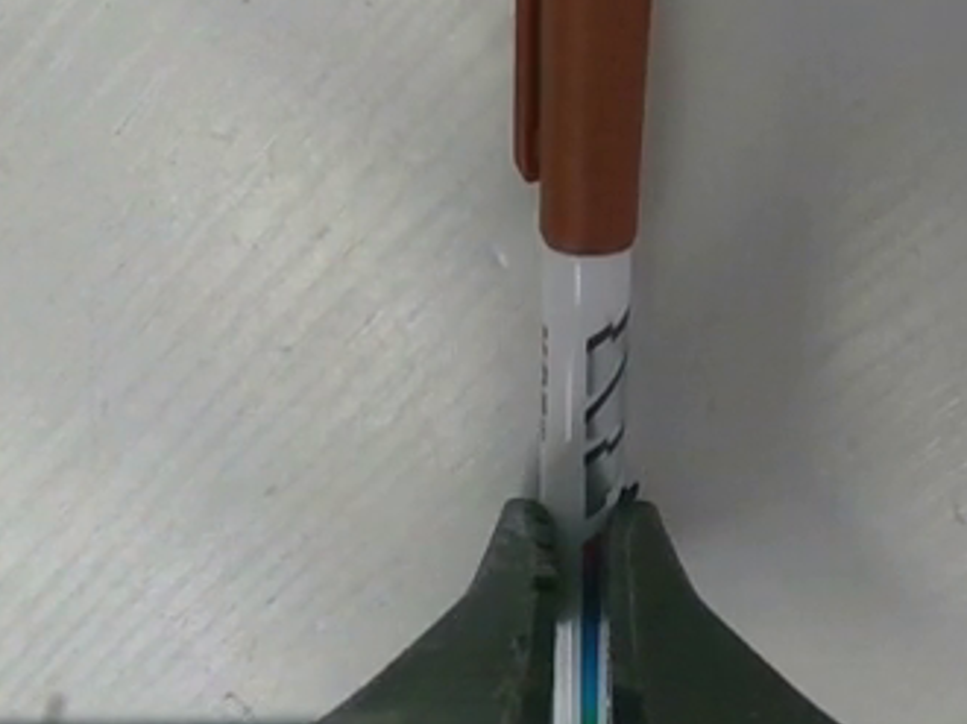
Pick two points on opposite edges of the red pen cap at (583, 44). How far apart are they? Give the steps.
Physical span ≈ 1.4 cm
Opposite edges: (516, 40), (645, 48)
Apparent span = sqrt((645 - 516)^2 + (48 - 40)^2) = 129 px
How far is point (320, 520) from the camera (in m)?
0.155
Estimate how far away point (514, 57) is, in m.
0.126
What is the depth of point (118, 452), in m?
0.153
